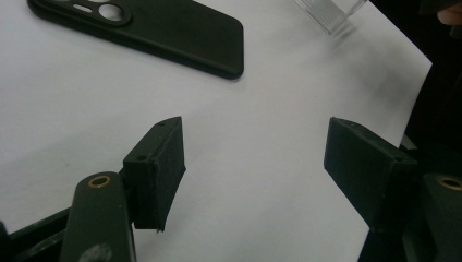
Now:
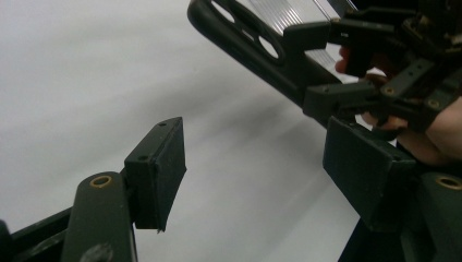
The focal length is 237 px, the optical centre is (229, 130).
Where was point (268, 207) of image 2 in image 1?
[304, 144]
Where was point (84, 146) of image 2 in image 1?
[112, 84]
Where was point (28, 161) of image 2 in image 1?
[59, 96]
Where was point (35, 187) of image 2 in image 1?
[69, 120]
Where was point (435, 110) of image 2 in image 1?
moved
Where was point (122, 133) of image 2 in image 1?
[148, 73]
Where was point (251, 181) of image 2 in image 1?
[282, 120]
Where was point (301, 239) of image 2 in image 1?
hidden
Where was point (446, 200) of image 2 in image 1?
on the gripper
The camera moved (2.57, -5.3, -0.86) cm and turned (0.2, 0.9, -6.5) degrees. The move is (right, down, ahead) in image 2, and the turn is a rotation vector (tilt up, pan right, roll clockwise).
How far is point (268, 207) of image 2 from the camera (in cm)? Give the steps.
Match in image 1: (304, 144)
Lens distortion: small
Without the rotation = (304, 144) rotated by (-0.2, -0.9, 6.5) degrees = (298, 153)
Disparity in y = 153 - 207 = -54 px
Pixels from centre = 153 - 130 = 23 px
Depth = (focal length · move down - pixels from centre · move ahead) / disparity = (237 · (-5.3) - 23 · (-0.86)) / (-54) = (-1256.1 - (-19.78)) / (-54) = -1236.32 / (-54) = 22.9 cm
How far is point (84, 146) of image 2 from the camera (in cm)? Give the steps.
Match in image 1: (112, 84)
Lens distortion: small
Without the rotation = (112, 84) rotated by (-0.2, -0.9, 6.5) degrees = (113, 71)
Disparity in y = 71 - 146 = -75 px
Pixels from centre = 71 - 130 = -59 px
Depth = (focal length · move down - pixels from centre · move ahead) / disparity = (237 · (-5.3) - (-59) · (-0.86)) / (-75) = (-1256.1 - 50.74) / (-75) = -1306.84 / (-75) = 17.4 cm
